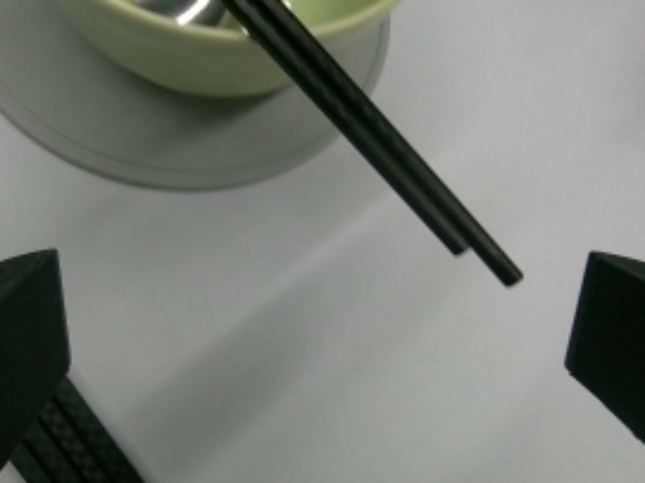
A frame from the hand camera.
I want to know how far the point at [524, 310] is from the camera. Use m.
0.198 m
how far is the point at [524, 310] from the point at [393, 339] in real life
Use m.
0.053 m
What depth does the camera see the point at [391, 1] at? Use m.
0.127 m
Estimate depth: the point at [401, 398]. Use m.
0.175 m
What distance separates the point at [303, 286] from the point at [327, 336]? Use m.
0.018 m
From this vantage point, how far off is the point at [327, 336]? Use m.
0.173 m
